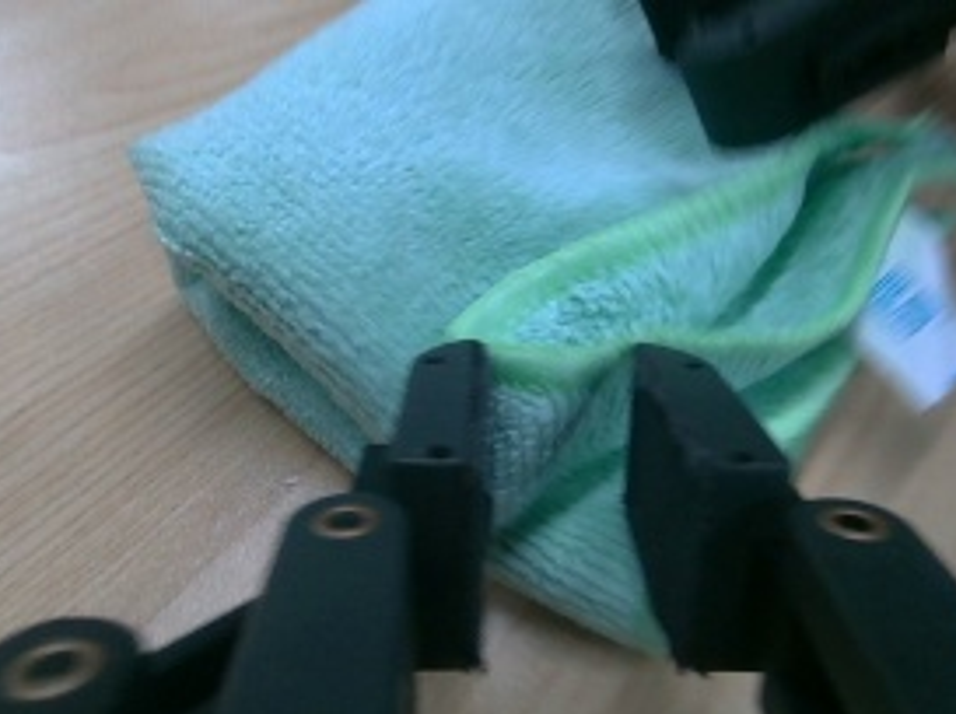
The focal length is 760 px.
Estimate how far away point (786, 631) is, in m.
0.075
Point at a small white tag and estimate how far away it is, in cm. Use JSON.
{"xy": [922, 341], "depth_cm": 13.7}
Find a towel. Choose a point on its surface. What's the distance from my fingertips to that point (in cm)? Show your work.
Where the fingertips would meet: at (575, 433), depth ~ 11.2 cm
Towel: at (453, 183), depth ~ 12.8 cm
Ahead = object depth - fingertip depth = 12.8 - 11.2 = 1.6 cm
Right of the fingertips ~ -1.9 cm
Down from the fingertips ~ -4.2 cm
Straight-line distance = sqrt(ahead**2 + right**2 + down**2) = sqrt(1.6**2 + (-1.9)**2 + (-4.2)**2) = 4.9 cm
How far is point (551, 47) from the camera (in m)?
0.155
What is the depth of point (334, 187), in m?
0.110
